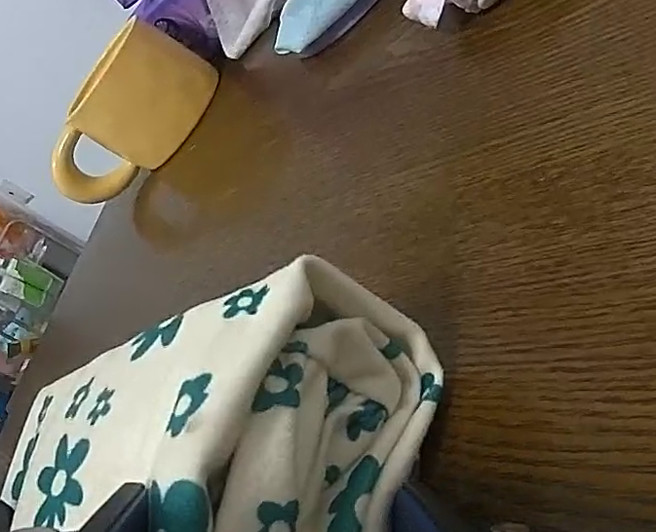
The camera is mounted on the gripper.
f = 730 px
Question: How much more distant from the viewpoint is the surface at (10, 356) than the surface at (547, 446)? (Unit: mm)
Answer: 1845 millimetres

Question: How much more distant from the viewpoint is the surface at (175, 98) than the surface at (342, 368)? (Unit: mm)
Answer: 346 millimetres

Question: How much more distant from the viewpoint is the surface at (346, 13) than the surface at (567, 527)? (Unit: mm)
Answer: 227 millimetres

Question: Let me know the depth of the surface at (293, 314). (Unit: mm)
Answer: 141 millimetres

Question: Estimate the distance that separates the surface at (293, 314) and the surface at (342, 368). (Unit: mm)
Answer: 17 millimetres

